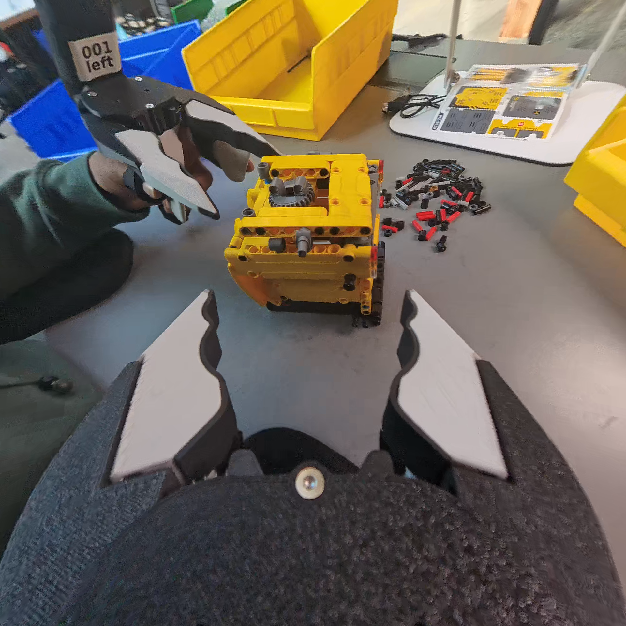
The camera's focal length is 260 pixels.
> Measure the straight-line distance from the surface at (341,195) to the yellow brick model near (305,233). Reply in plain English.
The surface at (341,195) and the yellow brick model near (305,233) are 36 millimeters apart.
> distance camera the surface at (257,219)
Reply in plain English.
The scene depth at the surface at (257,219) is 151 millimeters.
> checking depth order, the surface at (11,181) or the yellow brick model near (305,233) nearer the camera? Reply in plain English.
Between the surface at (11,181) and the yellow brick model near (305,233), the one closer to the camera is the yellow brick model near (305,233).
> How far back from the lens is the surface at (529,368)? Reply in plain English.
Looking through the camera, the surface at (529,368) is about 183 millimeters away.
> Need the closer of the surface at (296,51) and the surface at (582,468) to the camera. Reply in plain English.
Comparing how far the surface at (296,51) and the surface at (582,468) are from the camera, the nearer is the surface at (582,468).
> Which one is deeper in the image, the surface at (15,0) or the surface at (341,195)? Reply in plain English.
Of the surface at (341,195) and the surface at (15,0), the more distant from the viewpoint is the surface at (15,0).
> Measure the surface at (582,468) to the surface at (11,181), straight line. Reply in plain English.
The 3D distance between the surface at (582,468) and the surface at (11,181) comes to 525 millimeters.
